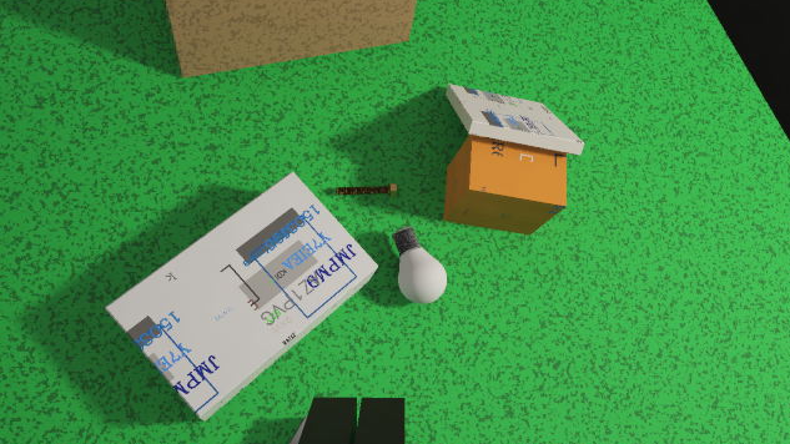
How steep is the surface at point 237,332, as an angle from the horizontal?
0°
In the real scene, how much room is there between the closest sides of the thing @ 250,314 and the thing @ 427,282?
1.5cm
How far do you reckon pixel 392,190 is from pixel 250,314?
11.8cm
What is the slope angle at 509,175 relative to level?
0°
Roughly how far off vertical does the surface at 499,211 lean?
0°
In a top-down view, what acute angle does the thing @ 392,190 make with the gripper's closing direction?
7°
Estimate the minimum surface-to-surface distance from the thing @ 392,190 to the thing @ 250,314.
2.1cm
